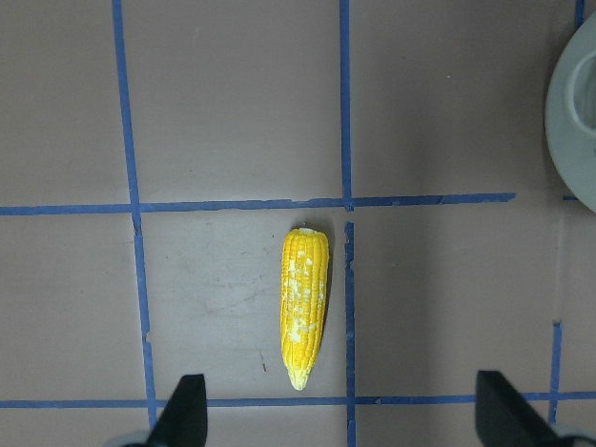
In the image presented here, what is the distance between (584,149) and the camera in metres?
0.418

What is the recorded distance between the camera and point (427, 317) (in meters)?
0.500

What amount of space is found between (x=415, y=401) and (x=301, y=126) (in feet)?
1.129

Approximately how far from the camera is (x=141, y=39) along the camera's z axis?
0.462 meters

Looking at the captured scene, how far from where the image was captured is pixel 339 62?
0.459 m

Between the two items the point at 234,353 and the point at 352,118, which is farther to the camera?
the point at 234,353

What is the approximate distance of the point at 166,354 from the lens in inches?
20.37

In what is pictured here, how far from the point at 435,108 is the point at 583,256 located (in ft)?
0.770

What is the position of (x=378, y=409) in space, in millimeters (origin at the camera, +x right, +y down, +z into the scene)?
(95, 220, 520)

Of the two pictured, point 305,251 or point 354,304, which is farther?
point 354,304

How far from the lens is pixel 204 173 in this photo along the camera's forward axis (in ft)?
1.584

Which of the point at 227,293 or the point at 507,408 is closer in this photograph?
the point at 507,408

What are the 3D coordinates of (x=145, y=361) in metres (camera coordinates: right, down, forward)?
(-0.179, 0.162, 0.520)

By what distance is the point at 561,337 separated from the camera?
1.638 ft

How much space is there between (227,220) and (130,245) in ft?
0.373

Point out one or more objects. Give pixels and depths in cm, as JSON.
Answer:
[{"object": "corn", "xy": [305, 309], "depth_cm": 45.1}]

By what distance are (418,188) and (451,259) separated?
0.292ft

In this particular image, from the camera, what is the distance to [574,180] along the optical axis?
0.428m
